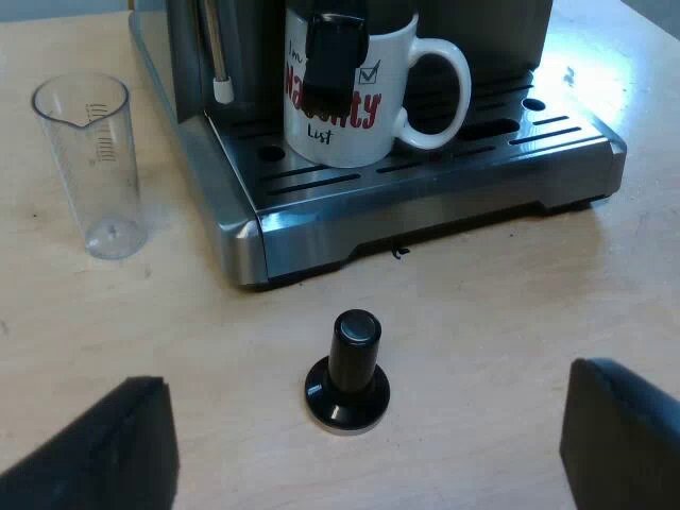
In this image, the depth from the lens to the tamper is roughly 33.6 cm.
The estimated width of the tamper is 4.3 cm.
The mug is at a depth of 42.7 cm.
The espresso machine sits 39.4 cm from the camera.
